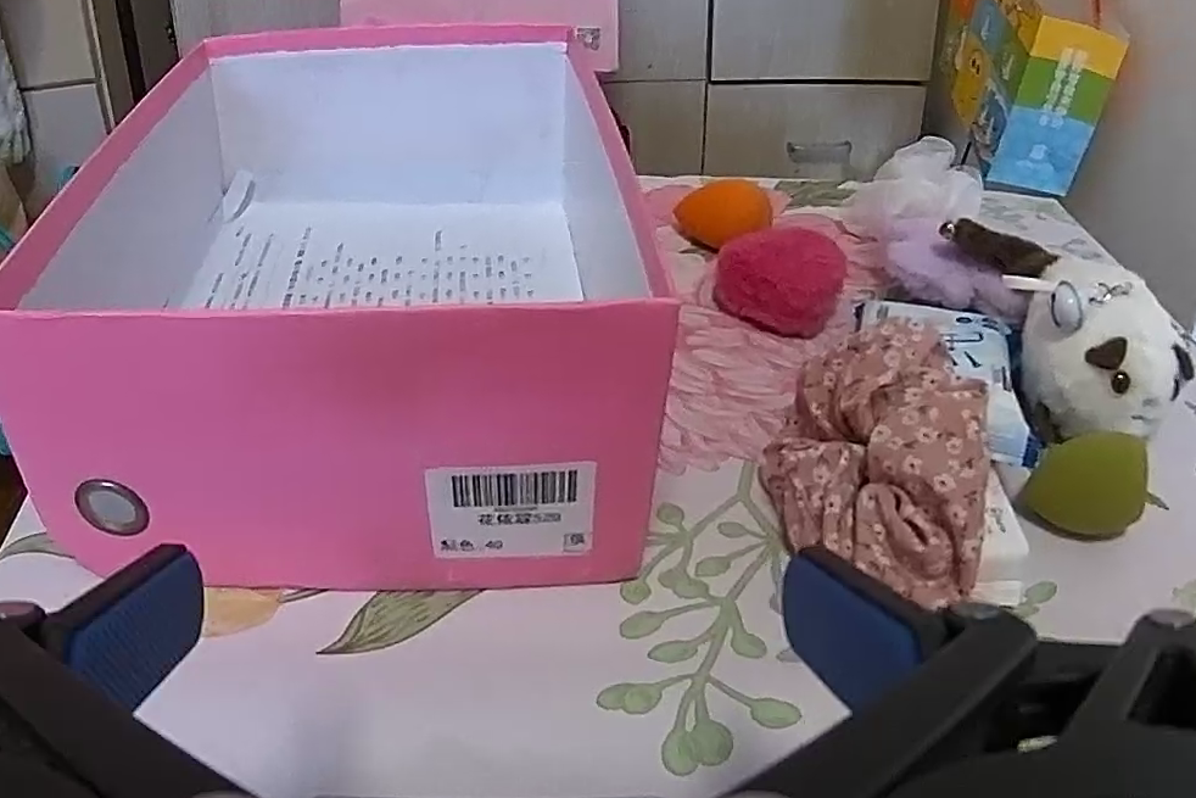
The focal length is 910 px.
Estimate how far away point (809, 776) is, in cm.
6.5
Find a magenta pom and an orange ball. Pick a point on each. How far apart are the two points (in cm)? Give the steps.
Magenta pom: pixel (780, 279), depth: about 39.7 cm
Orange ball: pixel (726, 207), depth: about 46.0 cm
Offset in the image plane: about 4.2 cm
Depth offset = 46.0 - 39.7 = 6.3 cm
Total distance = sqrt(offset in the image plane^2 + depth offset^2) = sqrt(4.2^2 + 6.3^2) = 7.6 cm
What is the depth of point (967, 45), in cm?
88.3
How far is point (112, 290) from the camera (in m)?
0.345
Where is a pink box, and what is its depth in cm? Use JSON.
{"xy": [347, 318], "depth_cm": 22.8}
